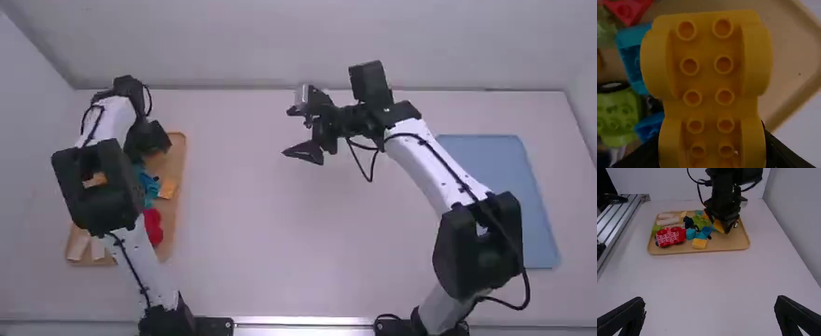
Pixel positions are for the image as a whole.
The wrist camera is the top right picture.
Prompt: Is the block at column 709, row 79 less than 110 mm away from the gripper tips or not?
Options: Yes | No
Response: Yes

